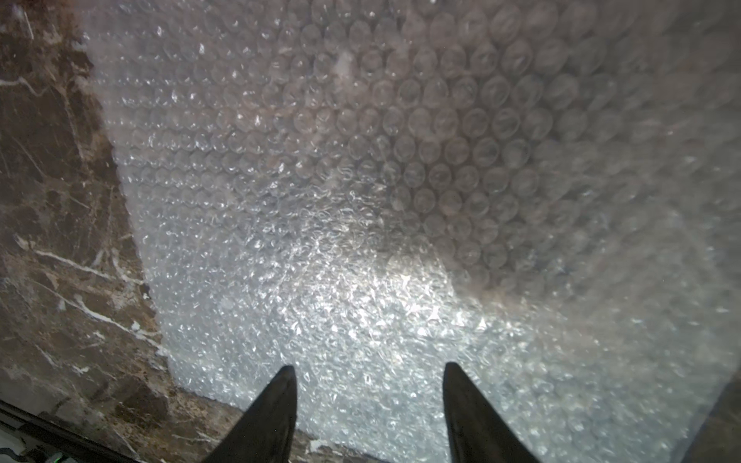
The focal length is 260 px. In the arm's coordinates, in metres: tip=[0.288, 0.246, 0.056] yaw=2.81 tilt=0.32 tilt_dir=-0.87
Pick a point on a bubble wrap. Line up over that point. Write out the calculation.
Bubble wrap: at (418, 184)
Spot straight below the gripper: (394, 307)
Error right in the picture ≈ 0.009 m
Error up in the picture ≈ 0.061 m
Picture right, in the arm's axes = (cos(yaw), sin(yaw)) = (cos(2.81), sin(2.81)) = (-0.946, 0.326)
Picture up, in the arm's axes = (-sin(yaw), cos(yaw)) = (-0.326, -0.946)
Move = error right × picture right + error up × picture up = 0.009 × (-0.946, 0.326) + 0.061 × (-0.326, -0.946) = (-0.028, -0.055) m
New position = tip + move = (0.288, 0.246) + (-0.028, -0.055) = (0.260, 0.191) m
Distance to move = √((-0.028)² + (-0.055)²) = 0.062 m
Lined up to begin with (within 0.02 m)? 0.062 ≥ 0.02, so no
